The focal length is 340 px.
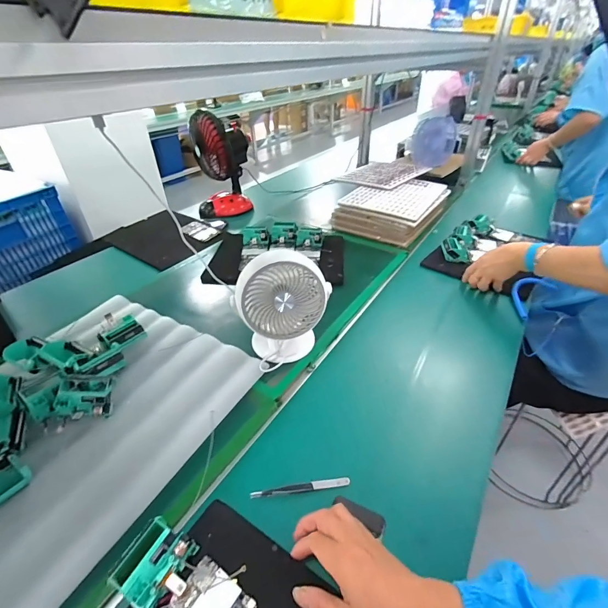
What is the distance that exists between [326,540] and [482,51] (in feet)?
4.773

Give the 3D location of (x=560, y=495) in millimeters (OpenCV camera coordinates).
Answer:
(820, 613, 1086)

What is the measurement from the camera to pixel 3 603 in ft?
1.163

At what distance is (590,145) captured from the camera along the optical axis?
1442 millimetres

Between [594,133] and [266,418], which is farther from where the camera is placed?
[594,133]

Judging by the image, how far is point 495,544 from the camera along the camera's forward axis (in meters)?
1.095

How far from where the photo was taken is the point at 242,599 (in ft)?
1.123

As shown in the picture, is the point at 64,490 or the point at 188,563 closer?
the point at 188,563

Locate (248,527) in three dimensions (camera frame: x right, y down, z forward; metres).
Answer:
(-0.064, 0.261, 0.397)

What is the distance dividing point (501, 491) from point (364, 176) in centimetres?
118.1

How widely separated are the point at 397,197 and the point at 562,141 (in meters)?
1.076

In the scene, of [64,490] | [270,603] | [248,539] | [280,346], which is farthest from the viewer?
[280,346]

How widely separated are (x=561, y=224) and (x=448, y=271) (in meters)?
1.026

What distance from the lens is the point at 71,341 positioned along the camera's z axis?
0.601m

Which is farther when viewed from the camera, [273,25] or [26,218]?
[26,218]

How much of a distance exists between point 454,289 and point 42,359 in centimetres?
84.6

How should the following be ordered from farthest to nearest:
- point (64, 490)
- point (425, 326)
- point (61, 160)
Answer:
point (61, 160)
point (425, 326)
point (64, 490)

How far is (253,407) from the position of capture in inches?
21.10

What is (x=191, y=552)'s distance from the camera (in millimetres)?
374

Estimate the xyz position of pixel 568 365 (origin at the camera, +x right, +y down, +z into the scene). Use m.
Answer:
(0.610, 0.142, 0.784)

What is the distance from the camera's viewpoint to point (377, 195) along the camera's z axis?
1.041m

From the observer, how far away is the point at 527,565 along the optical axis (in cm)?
107.1

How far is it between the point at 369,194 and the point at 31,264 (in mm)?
1359
